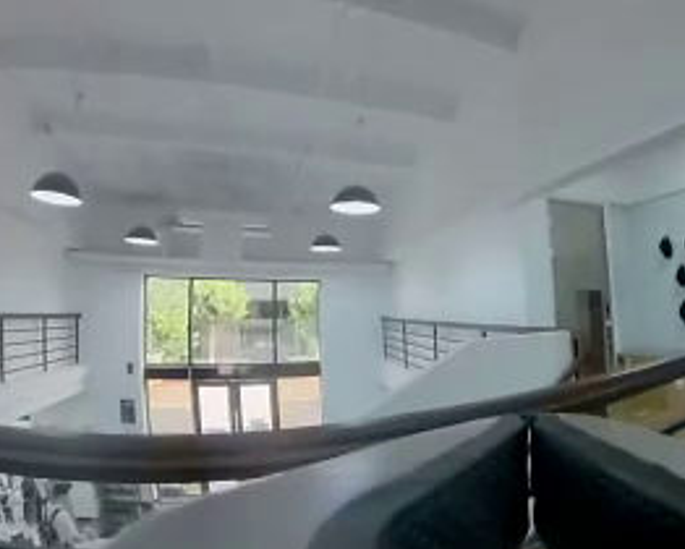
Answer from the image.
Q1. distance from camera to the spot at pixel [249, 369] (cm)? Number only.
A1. 713.0

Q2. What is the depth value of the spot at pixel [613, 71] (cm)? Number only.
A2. 200.0

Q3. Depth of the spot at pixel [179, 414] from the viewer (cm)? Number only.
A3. 736.3

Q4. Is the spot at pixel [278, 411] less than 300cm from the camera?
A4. Nope

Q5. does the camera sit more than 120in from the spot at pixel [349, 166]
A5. Yep

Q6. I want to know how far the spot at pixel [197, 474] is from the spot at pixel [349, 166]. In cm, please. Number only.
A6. 561.5

